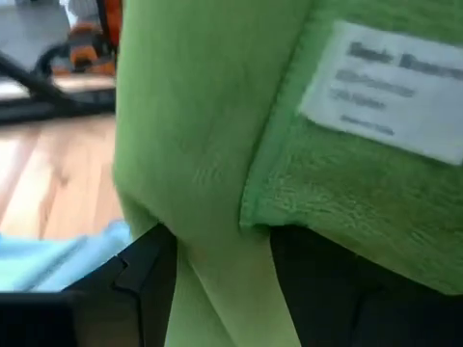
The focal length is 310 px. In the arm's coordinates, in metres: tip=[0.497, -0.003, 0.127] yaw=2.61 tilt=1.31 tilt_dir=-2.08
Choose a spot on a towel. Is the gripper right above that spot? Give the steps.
Towel: at (221, 260)
Where the gripper would land: (223, 228)
Error right in the picture ≈ -0.002 m
Error up in the picture ≈ -0.015 m
Picture right, in the arm's axes = (cos(yaw), sin(yaw)) = (cos(2.61), sin(2.61)) = (-0.862, 0.507)
Picture up, in the arm's axes = (-sin(yaw), cos(yaw)) = (-0.507, -0.862)
Move = error right × picture right + error up × picture up = -0.002 × (-0.862, 0.507) + (-0.015) × (-0.507, -0.862) = (0.009, 0.012) m
New position = tip + move = (0.497, -0.003) + (0.009, 0.012) = (0.506, 0.009) m
Distance to move = √(0.009² + 0.012²) = 0.015 m
Lined up (within 0.02 m)? 0.015 < 0.02, so yes
